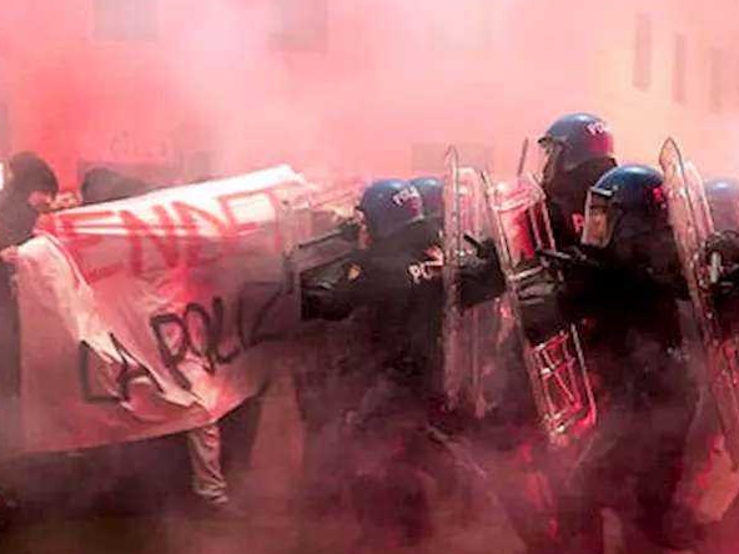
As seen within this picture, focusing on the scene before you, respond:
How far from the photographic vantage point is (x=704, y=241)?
11.8 feet

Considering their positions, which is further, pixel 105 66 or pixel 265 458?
pixel 105 66

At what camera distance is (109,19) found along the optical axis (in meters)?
15.2

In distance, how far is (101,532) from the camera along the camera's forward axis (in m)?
4.56

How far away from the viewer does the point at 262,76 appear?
15304 mm

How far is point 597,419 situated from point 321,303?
42.2 inches

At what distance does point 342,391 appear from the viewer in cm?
445

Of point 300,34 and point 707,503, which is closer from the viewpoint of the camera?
point 707,503

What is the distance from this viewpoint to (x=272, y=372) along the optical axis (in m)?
5.03

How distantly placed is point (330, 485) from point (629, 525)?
1310 millimetres

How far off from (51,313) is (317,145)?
33.3 ft

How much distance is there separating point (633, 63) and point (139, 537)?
14.3 m

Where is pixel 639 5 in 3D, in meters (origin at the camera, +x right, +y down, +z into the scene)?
(3.45, -3.46, 16.00)

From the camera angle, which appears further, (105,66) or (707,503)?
(105,66)

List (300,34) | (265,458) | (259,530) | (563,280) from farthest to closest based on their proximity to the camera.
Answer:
(300,34) > (265,458) > (259,530) > (563,280)

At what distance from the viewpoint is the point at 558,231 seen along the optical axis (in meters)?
4.27

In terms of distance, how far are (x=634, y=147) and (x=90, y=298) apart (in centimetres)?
1642

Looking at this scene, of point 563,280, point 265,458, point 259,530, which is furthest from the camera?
point 265,458

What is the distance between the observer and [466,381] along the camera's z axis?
392cm

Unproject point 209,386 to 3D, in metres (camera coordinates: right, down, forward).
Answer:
(-0.62, 0.42, 4.78)

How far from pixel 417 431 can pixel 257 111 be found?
9836 millimetres

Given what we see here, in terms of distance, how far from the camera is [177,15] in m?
16.0

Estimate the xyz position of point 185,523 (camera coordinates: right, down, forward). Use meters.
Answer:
(-0.70, 0.93, 4.69)
